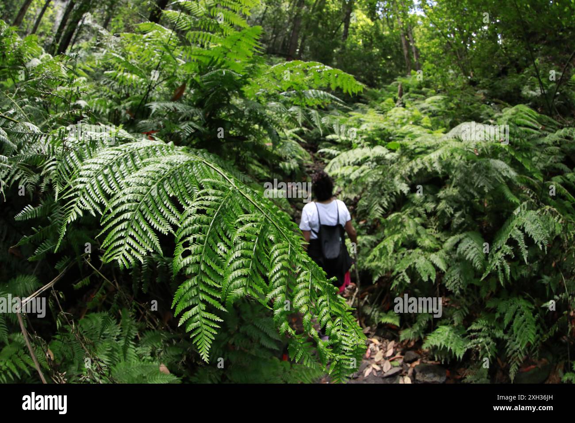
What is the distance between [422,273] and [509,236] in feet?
3.11

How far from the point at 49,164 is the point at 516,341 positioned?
161 inches

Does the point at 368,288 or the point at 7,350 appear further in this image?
the point at 368,288

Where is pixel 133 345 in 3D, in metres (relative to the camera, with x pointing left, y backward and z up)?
(0.89, -2.00, -0.78)

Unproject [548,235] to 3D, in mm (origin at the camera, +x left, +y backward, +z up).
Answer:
(-2549, -3371, -231)

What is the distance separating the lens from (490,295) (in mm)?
3885

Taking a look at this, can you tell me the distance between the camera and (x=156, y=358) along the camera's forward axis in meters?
2.03

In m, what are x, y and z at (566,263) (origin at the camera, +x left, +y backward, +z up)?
(-2.73, -3.38, -0.50)

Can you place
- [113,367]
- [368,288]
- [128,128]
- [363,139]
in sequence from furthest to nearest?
[363,139] → [368,288] → [128,128] → [113,367]

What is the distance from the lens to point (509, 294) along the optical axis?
376 centimetres

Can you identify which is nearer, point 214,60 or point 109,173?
point 109,173

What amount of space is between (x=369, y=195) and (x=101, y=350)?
4096 millimetres

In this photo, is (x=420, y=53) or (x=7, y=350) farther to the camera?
(x=420, y=53)

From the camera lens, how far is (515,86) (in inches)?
253

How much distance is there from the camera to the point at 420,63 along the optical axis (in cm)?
1077

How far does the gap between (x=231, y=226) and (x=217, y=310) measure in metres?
1.14

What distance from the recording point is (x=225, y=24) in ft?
9.21

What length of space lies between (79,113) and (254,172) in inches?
97.2

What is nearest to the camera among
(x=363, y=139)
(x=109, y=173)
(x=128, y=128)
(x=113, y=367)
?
(x=109, y=173)

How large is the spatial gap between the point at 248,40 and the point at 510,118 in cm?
407

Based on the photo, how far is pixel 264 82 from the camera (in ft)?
9.55

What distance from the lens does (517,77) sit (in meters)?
6.41

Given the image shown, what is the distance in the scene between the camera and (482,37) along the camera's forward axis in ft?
20.6
